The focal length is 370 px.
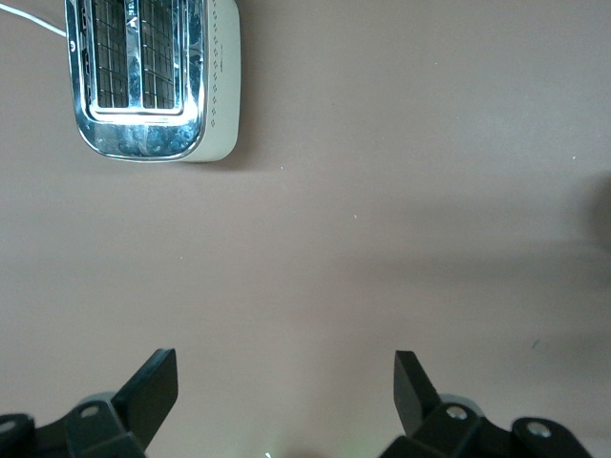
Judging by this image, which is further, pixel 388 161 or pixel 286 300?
pixel 286 300

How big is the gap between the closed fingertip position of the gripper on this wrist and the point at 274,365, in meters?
0.515

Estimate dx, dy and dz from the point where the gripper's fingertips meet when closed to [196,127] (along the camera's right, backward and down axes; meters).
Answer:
(-0.116, -0.250, -0.181)

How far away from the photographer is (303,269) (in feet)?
2.008

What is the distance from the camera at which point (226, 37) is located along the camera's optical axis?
46.3 centimetres

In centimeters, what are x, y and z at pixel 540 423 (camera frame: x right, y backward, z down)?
(6.5, -10.3, 5.3)

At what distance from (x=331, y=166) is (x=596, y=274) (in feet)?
1.489

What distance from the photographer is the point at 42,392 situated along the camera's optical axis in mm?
687

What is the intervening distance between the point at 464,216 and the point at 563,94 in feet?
0.730

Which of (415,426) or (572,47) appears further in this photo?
(572,47)

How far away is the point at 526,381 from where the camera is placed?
62.3cm

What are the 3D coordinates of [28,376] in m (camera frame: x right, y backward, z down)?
(-0.521, -0.682, 0.267)

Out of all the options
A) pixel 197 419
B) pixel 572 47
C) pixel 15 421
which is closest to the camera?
pixel 15 421

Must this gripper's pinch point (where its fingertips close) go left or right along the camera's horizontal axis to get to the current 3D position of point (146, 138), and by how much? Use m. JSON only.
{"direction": "left", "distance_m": 0.174}

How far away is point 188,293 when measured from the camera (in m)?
0.633

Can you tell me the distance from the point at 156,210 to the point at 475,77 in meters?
0.538

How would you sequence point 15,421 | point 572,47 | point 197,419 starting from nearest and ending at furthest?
point 15,421 < point 572,47 < point 197,419

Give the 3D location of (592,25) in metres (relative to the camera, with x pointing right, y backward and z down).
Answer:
(0.400, -0.519, -0.293)

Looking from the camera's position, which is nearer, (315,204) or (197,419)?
(315,204)

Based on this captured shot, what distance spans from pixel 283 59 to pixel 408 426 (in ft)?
1.771

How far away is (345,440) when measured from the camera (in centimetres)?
66.6

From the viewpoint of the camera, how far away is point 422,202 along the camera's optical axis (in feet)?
1.901

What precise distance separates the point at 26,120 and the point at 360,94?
0.539 meters

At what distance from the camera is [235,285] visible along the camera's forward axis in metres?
0.625

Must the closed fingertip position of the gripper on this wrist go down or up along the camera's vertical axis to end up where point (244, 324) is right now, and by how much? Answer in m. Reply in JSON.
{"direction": "down", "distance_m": 0.096}

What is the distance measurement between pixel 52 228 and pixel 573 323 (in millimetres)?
886

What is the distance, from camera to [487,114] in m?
0.549
